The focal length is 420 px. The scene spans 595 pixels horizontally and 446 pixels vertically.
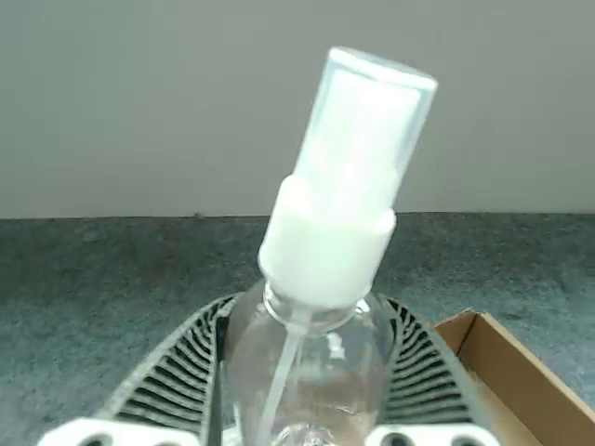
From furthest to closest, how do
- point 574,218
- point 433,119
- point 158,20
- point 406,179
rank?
1. point 574,218
2. point 406,179
3. point 433,119
4. point 158,20

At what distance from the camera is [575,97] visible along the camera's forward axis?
0.356 m

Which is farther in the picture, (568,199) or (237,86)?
(568,199)

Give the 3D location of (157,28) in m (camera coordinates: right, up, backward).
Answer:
(-0.108, 0.140, -0.302)

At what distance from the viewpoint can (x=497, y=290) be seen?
0.343 metres

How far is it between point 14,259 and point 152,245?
0.106 meters

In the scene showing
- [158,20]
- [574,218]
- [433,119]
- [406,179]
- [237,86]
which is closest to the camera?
[158,20]

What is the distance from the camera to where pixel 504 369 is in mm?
254

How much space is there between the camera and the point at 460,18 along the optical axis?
0.311m

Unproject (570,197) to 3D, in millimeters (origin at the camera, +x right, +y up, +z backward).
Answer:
(265, 26, -425)

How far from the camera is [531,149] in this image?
1.264ft

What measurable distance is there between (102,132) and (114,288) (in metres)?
0.128

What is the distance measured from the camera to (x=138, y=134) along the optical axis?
0.348 metres

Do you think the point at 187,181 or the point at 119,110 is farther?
the point at 187,181

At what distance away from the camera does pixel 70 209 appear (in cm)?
38.2

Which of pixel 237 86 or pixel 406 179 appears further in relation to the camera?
pixel 406 179

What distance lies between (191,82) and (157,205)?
0.123 meters

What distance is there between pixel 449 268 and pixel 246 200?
0.192 m

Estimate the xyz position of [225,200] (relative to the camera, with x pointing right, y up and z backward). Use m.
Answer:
(-0.077, 0.022, -0.392)

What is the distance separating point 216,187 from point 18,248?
16.9 cm

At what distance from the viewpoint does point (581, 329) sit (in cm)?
31.5

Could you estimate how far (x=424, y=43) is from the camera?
0.321 meters

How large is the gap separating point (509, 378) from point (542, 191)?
0.236 metres
